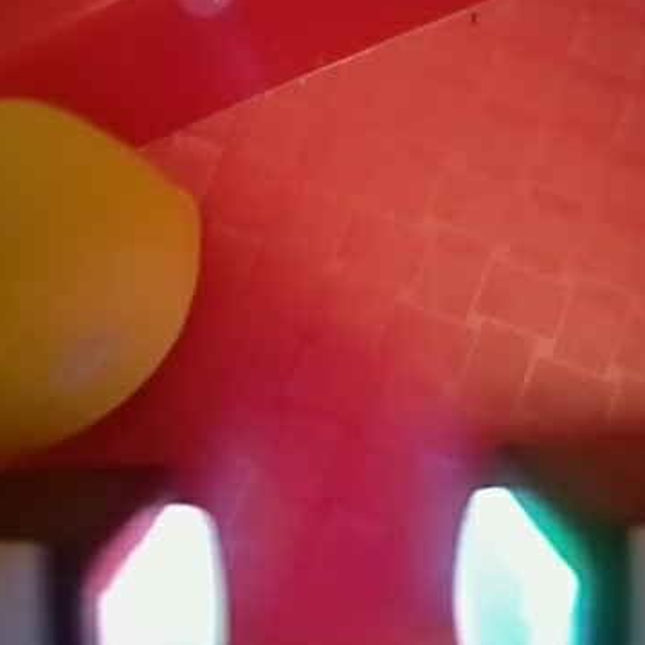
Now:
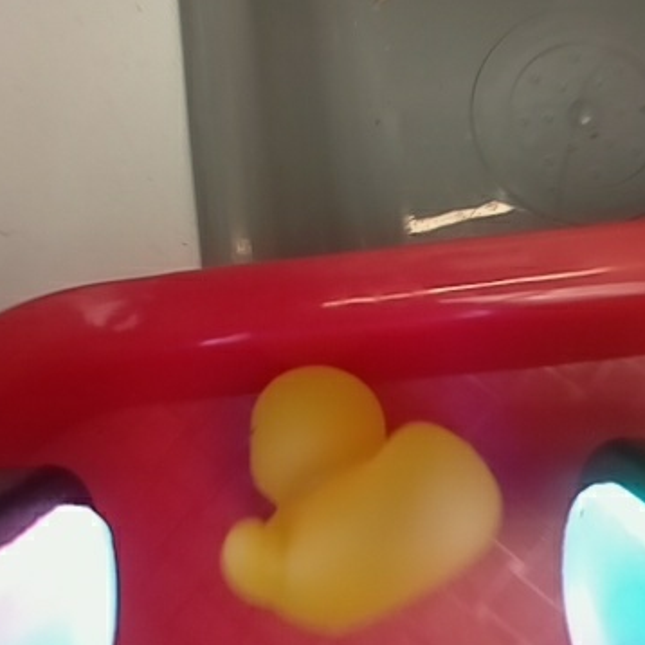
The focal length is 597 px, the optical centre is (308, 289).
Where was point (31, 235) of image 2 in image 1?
out of view
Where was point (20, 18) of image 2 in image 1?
out of view
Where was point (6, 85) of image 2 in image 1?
out of view
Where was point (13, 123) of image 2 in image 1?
out of view
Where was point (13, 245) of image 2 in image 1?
out of view
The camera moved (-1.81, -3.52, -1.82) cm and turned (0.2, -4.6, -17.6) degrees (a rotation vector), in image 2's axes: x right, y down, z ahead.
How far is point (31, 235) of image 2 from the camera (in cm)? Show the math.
In image 1: out of view, so can't triangulate
Depth ≈ 10.5 cm
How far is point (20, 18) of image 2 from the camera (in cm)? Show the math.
In image 1: out of view, so can't triangulate
Depth ≈ 10.9 cm
